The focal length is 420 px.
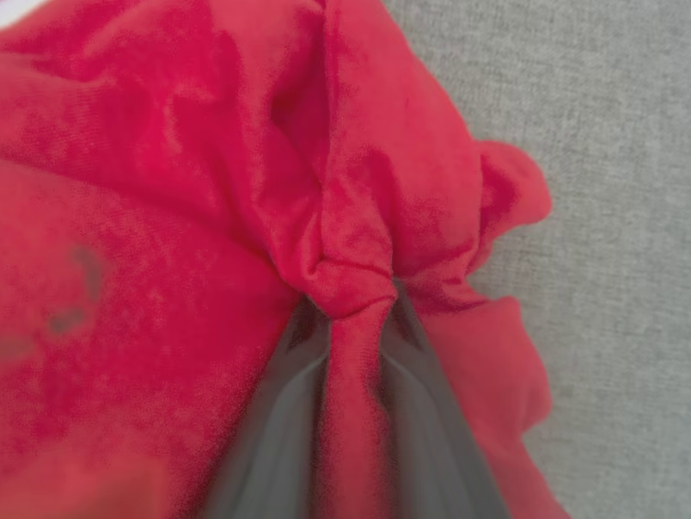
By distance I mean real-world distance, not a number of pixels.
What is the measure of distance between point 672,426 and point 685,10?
11.3 centimetres

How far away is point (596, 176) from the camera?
10.4 centimetres

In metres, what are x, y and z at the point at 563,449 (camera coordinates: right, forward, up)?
(0.055, 0.103, -0.049)

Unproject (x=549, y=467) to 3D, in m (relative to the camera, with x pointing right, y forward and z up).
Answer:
(0.052, 0.103, -0.053)

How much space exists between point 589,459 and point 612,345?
30 mm

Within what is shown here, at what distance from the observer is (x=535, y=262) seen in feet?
0.338

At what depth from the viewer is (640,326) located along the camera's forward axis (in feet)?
0.337

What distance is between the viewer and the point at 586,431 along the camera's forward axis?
10.2 centimetres

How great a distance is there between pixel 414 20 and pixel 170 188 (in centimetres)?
7.4

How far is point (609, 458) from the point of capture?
0.336 ft

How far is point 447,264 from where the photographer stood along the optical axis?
97 mm

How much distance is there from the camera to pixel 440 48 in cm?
10.5

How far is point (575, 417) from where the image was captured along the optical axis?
0.336ft

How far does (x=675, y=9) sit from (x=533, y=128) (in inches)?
2.18

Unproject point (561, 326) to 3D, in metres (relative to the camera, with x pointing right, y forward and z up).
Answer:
(0.055, 0.103, -0.017)

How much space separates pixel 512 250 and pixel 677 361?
53mm

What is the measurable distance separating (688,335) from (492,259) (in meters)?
0.057

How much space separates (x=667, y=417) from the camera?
102mm
